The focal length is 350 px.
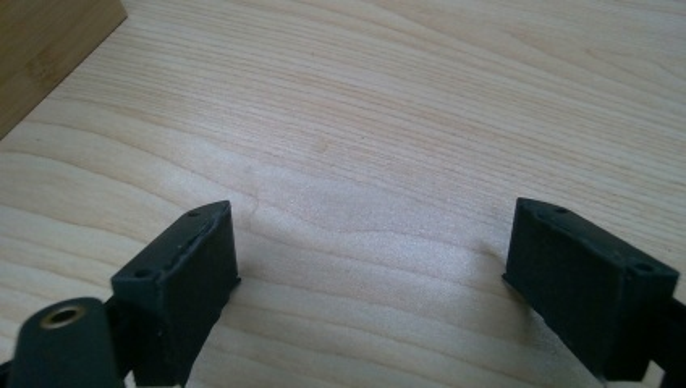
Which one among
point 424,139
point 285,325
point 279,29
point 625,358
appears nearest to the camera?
point 625,358

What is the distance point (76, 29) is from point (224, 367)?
142 millimetres

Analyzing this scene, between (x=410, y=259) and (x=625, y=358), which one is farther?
(x=410, y=259)

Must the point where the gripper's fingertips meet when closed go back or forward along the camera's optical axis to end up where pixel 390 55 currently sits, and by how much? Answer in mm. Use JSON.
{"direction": "forward", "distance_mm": 34}

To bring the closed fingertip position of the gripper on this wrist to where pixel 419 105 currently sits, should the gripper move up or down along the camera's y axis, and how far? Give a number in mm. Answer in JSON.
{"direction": "up", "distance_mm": 40}

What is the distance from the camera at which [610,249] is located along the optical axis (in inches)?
2.48

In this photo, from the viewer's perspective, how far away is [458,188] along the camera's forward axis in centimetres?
11.6

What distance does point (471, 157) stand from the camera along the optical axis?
122 millimetres

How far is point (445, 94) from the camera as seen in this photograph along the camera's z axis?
13.6 cm

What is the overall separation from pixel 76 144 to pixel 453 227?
132 millimetres

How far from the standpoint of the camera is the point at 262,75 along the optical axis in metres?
0.141

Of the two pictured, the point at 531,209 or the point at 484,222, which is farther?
the point at 484,222

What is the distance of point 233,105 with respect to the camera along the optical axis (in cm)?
13.3

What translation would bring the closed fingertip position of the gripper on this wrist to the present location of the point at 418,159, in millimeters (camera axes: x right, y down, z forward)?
(17, -18, 9)

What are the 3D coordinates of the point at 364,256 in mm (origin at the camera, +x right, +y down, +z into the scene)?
(7, 19, 104)

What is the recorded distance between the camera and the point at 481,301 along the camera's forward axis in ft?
0.321

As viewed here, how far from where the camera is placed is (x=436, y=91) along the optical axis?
137 millimetres

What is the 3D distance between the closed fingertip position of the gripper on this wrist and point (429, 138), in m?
0.037

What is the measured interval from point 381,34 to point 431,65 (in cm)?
2.7

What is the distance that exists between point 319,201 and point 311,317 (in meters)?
0.036

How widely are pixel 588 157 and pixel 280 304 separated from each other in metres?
0.115

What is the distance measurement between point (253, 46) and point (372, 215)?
0.304 ft

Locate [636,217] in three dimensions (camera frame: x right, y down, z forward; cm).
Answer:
(9.4, 0.8, 11.1)

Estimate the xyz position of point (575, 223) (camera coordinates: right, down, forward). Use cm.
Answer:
(4.8, 0.6, 7.3)

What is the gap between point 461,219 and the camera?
0.362 ft

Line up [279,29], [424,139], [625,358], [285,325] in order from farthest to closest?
[279,29] > [424,139] > [285,325] > [625,358]
